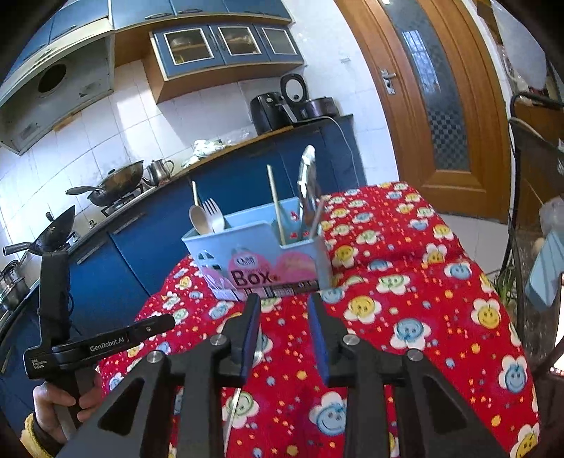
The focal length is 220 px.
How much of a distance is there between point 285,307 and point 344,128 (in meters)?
1.45

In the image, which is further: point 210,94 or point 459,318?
point 210,94

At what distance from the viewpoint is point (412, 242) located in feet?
0.89

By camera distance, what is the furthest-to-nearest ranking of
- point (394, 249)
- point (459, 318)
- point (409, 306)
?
1. point (394, 249)
2. point (409, 306)
3. point (459, 318)

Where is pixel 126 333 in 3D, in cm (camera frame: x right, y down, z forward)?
(-13.1, 7.4, 13.5)

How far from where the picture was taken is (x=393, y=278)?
22.7 centimetres

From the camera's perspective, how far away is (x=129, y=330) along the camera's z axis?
0.455 feet

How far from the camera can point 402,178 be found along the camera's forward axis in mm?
1308

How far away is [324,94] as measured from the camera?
4.421 ft

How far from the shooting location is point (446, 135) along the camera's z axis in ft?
3.00

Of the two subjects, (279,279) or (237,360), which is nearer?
(237,360)

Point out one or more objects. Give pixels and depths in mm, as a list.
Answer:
- thin metal utensil (234,406): 158 mm
- kettle (160,169): 1002 mm

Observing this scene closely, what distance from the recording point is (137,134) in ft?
3.09

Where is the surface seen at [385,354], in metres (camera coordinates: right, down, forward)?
(0.041, 0.044, 0.071)

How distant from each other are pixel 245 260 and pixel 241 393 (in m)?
0.16

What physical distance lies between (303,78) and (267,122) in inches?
26.24

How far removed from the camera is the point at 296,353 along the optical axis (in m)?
0.19

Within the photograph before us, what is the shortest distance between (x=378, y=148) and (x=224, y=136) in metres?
1.09
